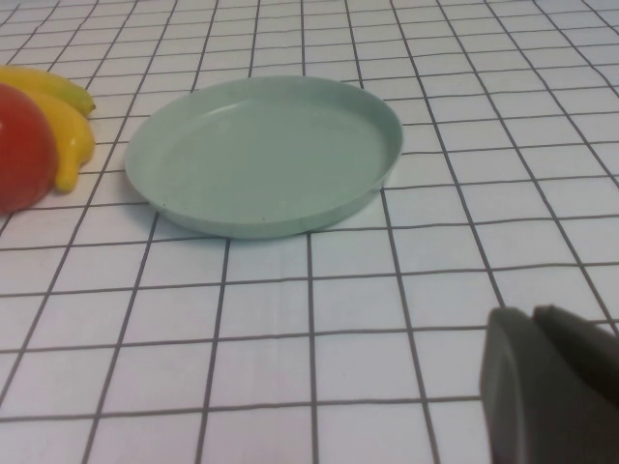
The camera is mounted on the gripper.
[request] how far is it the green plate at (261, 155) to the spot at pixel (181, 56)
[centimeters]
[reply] ~21.5 centimeters
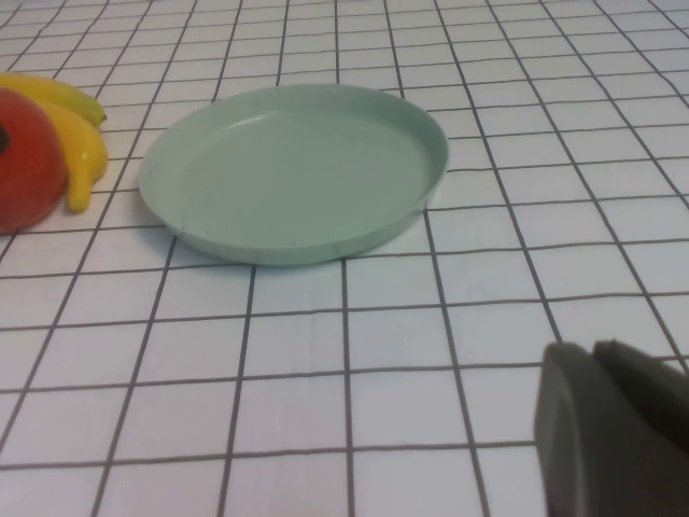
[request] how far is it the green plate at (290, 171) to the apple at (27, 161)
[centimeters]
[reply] ~14.9 centimeters
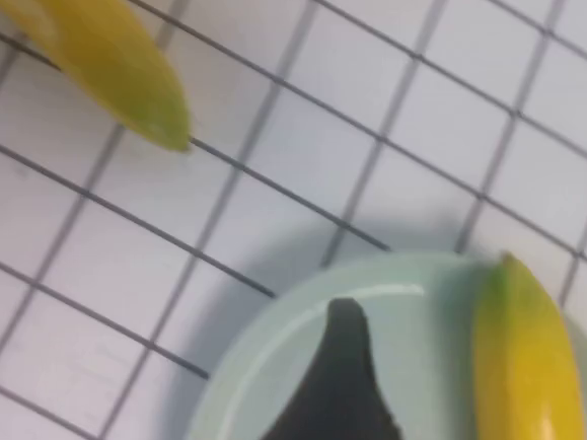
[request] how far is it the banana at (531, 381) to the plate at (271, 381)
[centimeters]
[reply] ~9.4 centimeters
